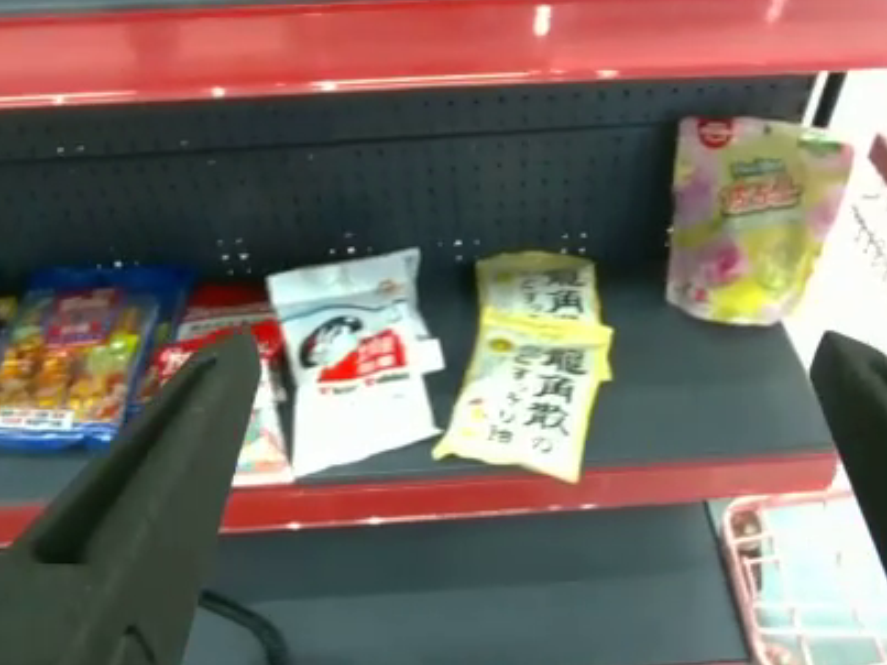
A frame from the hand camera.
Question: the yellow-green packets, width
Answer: For the yellow-green packets, the width is 124 millimeters.

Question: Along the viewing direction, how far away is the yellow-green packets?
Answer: The depth of the yellow-green packets is 705 millimeters.

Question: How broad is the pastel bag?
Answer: The physical width of the pastel bag comes out to 156 millimeters.

